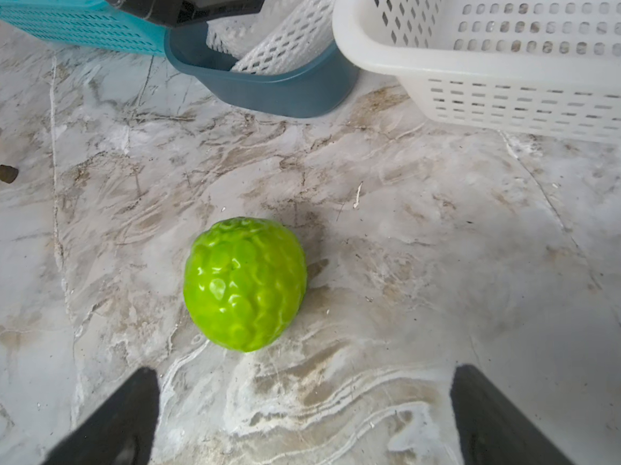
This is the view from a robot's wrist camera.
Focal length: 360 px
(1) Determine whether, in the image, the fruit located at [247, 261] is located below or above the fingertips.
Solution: Above
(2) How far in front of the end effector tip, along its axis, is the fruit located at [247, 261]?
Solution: Approx. 9.3 centimetres
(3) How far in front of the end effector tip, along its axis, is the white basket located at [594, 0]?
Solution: Approx. 20.9 centimetres
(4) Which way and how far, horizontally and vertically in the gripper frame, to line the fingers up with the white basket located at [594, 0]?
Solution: Right by 19.3 centimetres, up by 8.0 centimetres
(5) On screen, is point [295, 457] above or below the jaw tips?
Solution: Below
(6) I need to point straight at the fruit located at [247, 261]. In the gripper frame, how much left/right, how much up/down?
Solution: Left by 3.3 centimetres, down by 3.5 centimetres
